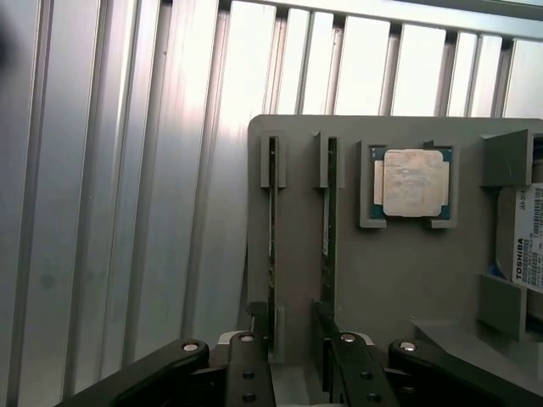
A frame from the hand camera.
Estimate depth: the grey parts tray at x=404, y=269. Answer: About 23.0 centimeters.
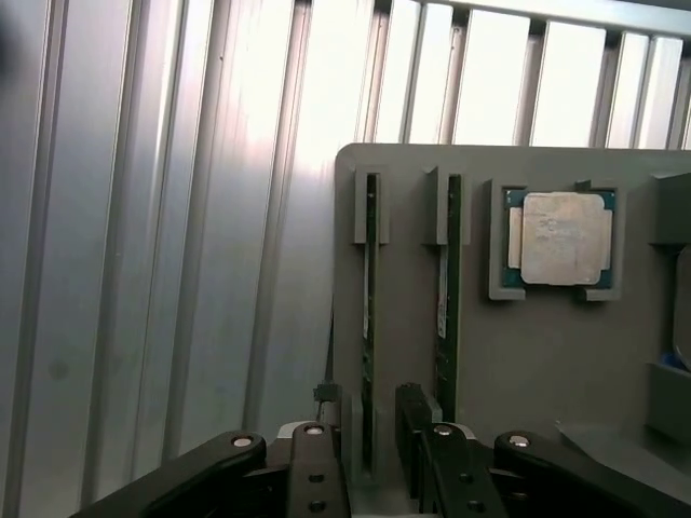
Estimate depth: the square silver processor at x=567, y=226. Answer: About 19.7 centimeters.
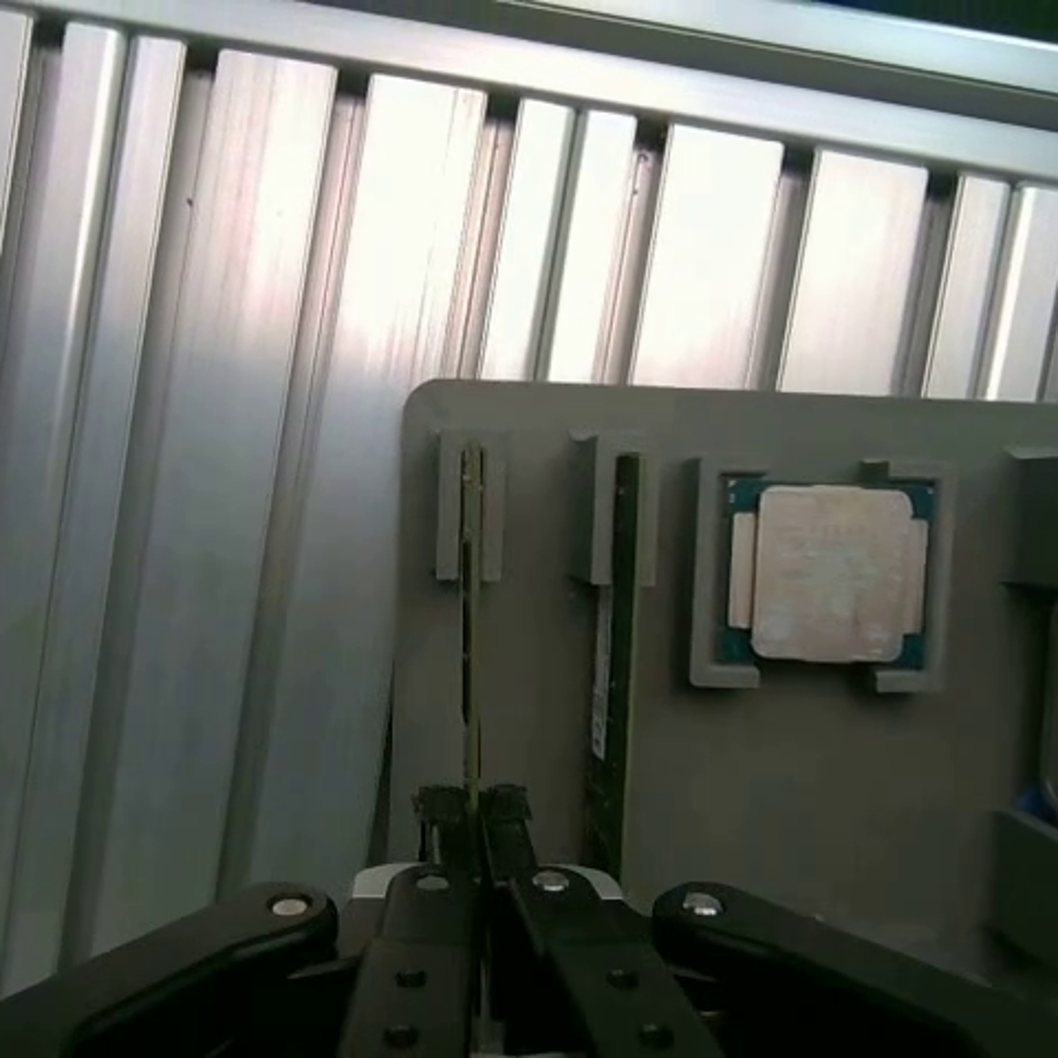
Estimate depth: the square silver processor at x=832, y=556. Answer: About 21.2 centimeters.
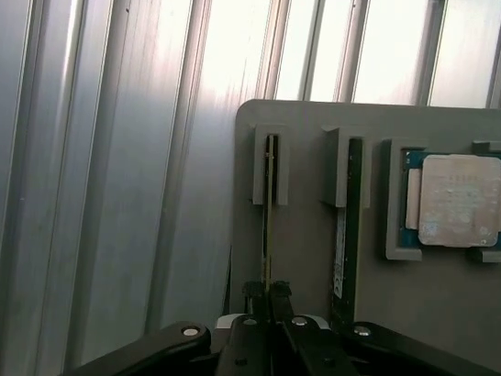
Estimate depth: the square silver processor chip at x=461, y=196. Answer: About 16.8 centimeters.
